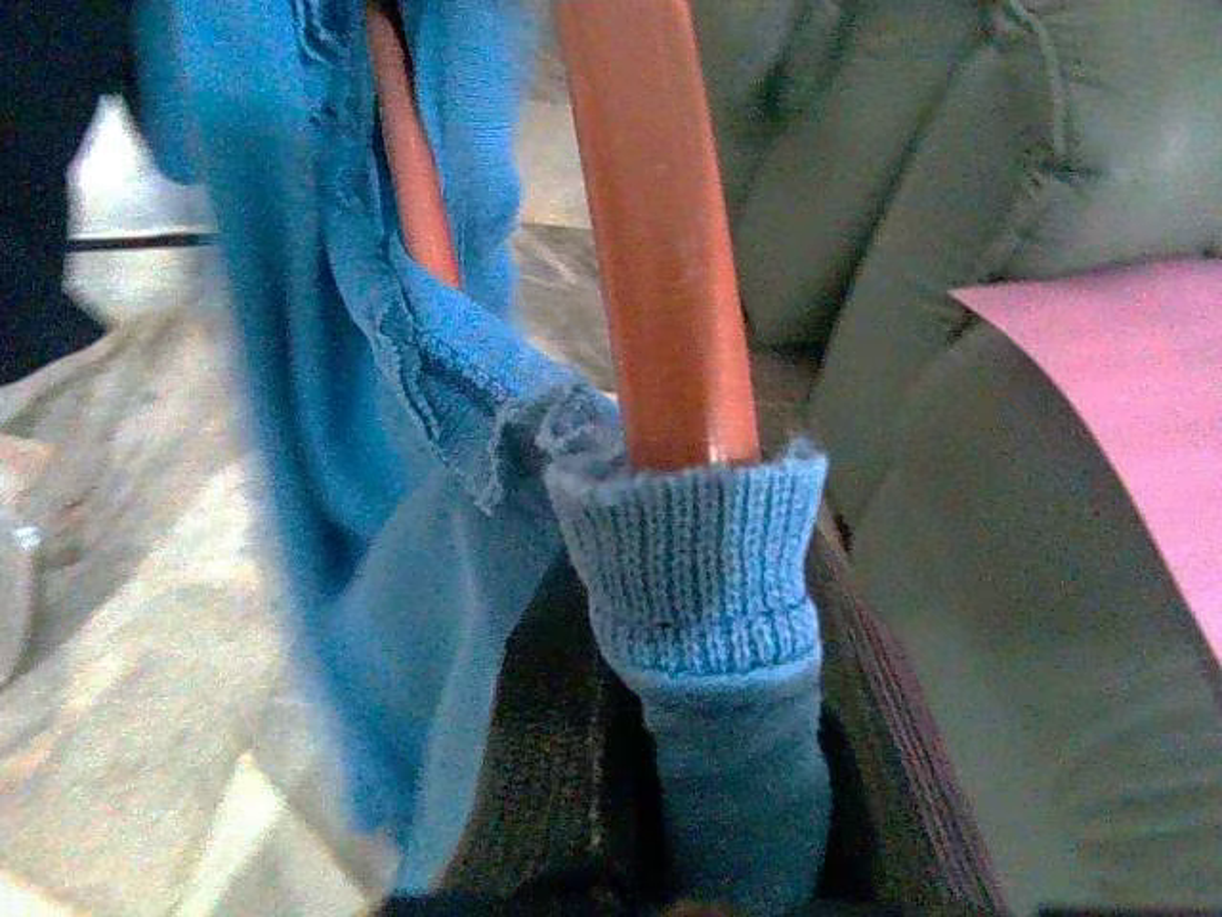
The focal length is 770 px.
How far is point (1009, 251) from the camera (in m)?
0.53
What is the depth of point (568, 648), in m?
0.07
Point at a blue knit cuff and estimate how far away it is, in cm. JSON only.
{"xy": [690, 558], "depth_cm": 5.6}
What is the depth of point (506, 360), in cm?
9.5
